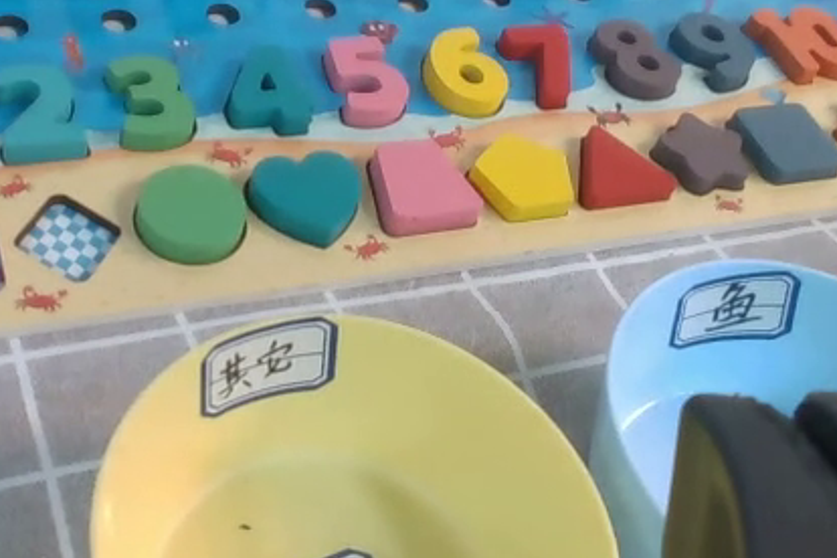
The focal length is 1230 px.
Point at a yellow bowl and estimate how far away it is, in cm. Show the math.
Pixel: (146, 482)
Endpoints: (91, 507), (603, 507)
Size in the image = 603 - 91 = 512 px
Real size: about 11.9 cm
Depth = focal length * real size / size in the image = 1230 * 11.9 / 512 = 28.6 cm
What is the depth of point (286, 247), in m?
0.379
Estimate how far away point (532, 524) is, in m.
0.305
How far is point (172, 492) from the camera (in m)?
0.309
